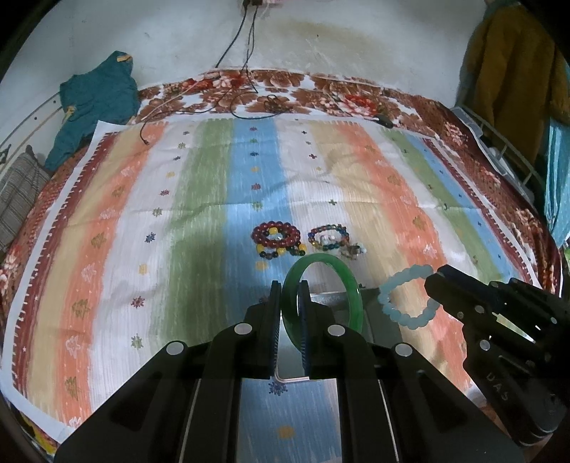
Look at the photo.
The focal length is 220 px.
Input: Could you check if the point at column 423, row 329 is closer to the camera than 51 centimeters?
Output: Yes
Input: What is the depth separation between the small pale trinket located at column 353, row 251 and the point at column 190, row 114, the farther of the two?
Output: About 24.8 centimeters
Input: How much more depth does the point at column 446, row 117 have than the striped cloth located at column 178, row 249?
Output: About 48.7 centimeters
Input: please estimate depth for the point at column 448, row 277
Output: About 11.7 centimeters
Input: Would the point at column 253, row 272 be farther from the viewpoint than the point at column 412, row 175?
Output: No
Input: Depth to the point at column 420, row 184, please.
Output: About 50.7 centimeters
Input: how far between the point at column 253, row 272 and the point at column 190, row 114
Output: About 60.6 centimeters
